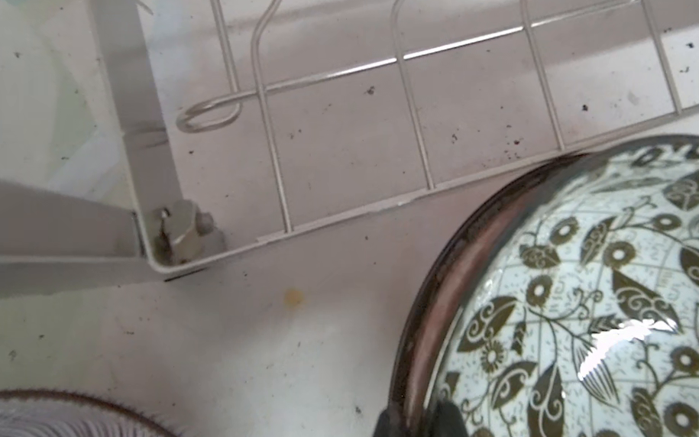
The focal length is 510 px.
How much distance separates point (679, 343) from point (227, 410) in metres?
0.133

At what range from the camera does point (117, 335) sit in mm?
173

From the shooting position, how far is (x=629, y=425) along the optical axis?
0.145 metres

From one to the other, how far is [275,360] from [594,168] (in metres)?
0.109

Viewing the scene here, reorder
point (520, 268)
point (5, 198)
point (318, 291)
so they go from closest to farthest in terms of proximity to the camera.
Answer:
point (5, 198)
point (520, 268)
point (318, 291)

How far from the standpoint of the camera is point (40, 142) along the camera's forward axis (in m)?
0.178

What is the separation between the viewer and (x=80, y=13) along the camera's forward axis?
0.180 metres

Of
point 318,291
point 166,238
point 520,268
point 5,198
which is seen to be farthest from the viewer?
point 318,291

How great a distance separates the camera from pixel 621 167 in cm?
11.0

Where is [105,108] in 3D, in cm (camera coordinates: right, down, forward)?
(-7.8, -3.5, 17.9)

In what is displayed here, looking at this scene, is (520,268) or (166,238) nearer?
(166,238)

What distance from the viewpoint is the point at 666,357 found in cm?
14.1

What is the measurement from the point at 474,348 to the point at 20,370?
134mm

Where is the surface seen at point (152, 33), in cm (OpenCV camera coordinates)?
(-6.5, -5.9, 17.9)

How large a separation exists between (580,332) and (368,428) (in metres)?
0.070

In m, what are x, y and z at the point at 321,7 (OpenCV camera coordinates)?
(-0.009, -0.070, 0.176)

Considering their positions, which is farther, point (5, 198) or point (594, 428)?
point (594, 428)

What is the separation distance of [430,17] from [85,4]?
117mm

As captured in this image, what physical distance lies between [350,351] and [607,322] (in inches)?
3.05

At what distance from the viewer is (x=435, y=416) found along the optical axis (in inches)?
3.59

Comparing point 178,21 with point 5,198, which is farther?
point 178,21

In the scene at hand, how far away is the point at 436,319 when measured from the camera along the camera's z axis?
98 millimetres

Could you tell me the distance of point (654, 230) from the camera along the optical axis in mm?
125
